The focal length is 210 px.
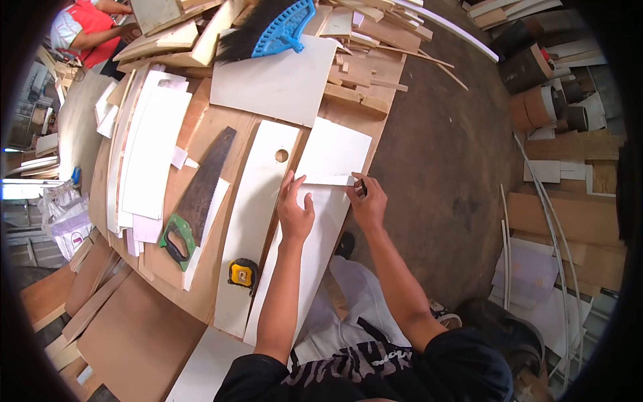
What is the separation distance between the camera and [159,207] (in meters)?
0.486

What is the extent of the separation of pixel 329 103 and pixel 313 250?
41.2 centimetres

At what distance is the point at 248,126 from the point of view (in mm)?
561

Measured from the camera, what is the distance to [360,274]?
784 millimetres

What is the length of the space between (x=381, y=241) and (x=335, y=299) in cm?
105.1

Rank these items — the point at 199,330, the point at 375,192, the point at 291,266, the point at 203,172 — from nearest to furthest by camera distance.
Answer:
1. the point at 291,266
2. the point at 375,192
3. the point at 203,172
4. the point at 199,330

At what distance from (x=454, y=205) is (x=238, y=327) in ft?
4.948

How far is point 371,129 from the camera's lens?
0.558m

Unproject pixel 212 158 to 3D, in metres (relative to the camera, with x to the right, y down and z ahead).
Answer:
(-0.307, -0.102, 0.530)

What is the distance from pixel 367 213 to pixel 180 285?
639mm

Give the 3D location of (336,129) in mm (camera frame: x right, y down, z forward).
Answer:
(47, -175, 538)

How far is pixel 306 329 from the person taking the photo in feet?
1.922

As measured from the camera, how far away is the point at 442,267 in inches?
49.85

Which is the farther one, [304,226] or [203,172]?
[203,172]

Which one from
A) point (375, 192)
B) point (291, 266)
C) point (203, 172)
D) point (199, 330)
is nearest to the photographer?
point (291, 266)

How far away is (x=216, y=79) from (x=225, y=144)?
216 mm

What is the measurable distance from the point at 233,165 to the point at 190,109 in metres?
0.256

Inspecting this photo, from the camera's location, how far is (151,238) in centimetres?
48.4

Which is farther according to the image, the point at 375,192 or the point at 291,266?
the point at 375,192

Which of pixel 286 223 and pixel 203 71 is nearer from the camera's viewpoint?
pixel 286 223

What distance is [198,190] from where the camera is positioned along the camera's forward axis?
0.520m

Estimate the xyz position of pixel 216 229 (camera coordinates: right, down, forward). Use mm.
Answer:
(-303, 106, 546)

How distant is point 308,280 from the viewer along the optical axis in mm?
527
